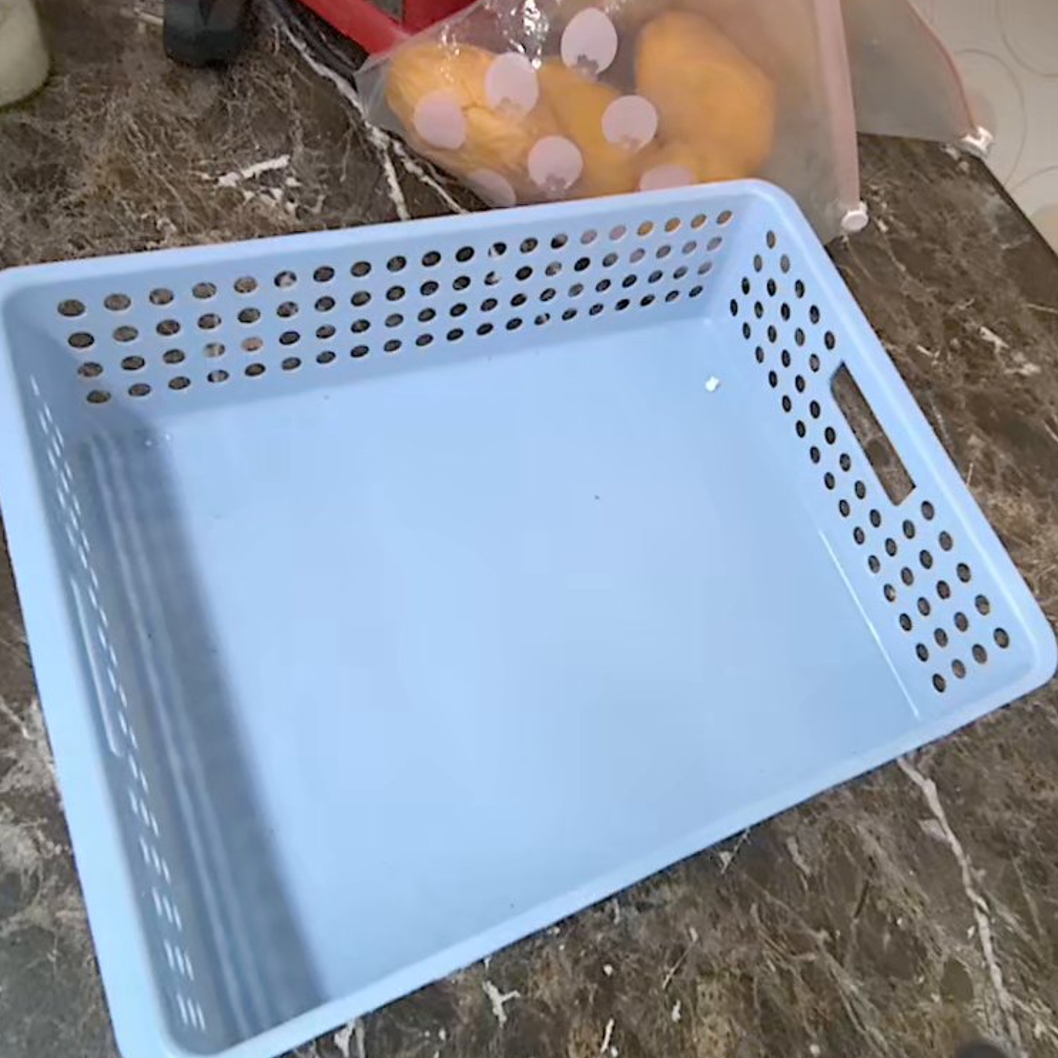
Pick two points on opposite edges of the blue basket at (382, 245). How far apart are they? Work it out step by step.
Physical size ≈ 34.3 cm
Opposite edges: (44, 710), (864, 317)
Size in the image = √((864 − 44)² + (710 − 317)²) = 909 px
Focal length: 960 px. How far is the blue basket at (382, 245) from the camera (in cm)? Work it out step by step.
Depth = focal length × physical size / size in the image = 960 × 34.3 / 909 = 36.2 cm
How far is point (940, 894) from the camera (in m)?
0.41
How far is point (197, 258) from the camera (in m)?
0.35
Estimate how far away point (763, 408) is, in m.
0.49
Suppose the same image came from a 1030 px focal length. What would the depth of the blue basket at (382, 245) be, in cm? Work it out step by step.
Depth = focal length × physical size / size in the image = 1030 × 34.3 / 909 = 38.9 cm
